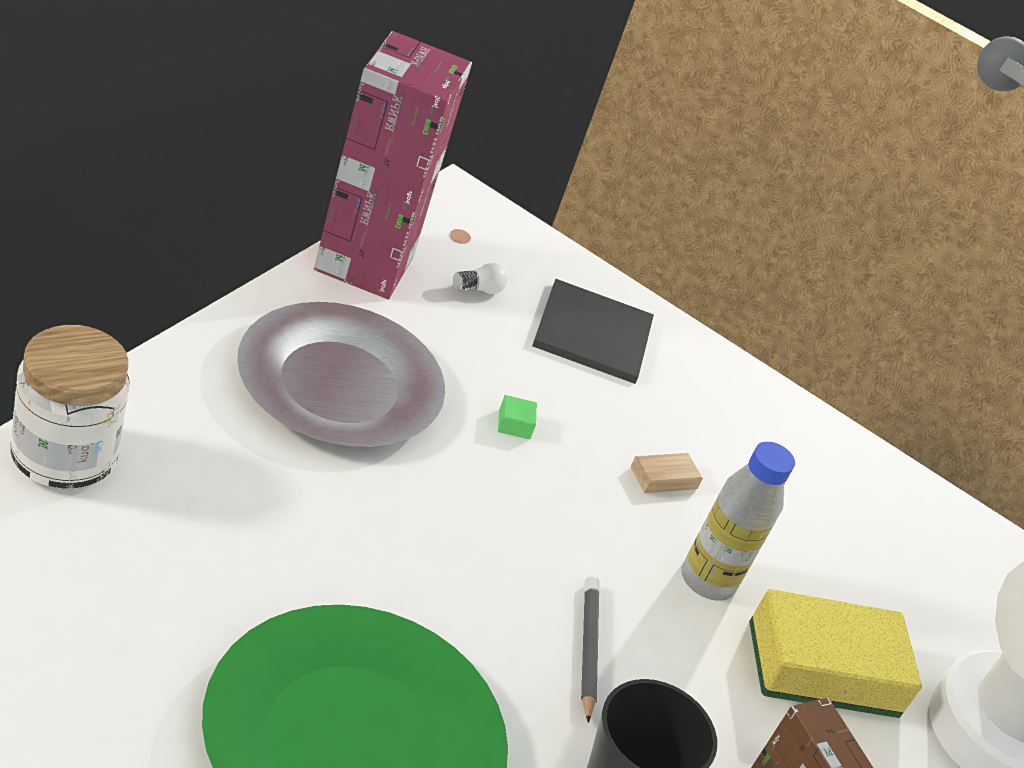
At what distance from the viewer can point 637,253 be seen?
183.2cm

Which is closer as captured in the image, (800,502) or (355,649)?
(355,649)

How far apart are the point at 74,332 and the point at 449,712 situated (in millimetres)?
353

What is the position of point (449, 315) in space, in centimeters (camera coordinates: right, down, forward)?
(-5.2, -5.8, 133.1)

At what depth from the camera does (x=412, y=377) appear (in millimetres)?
1245

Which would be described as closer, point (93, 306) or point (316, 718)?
point (316, 718)

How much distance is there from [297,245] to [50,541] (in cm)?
163.4

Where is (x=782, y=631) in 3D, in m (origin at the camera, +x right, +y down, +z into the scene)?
(0.190, 0.174, 1.113)

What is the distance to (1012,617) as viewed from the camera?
3.508ft

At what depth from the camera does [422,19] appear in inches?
130.54

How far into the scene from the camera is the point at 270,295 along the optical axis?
4.219 feet

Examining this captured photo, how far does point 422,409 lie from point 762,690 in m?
0.330

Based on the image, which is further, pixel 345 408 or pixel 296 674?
pixel 345 408

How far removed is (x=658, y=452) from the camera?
1.276 metres

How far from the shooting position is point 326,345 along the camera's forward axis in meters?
1.254

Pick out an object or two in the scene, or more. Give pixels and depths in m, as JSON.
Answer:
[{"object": "ball", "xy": [996, 61], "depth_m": 1.154}, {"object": "block", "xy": [666, 472], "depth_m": 1.239}]

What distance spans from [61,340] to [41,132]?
1.746 metres

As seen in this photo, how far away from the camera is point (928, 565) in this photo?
49.85 inches
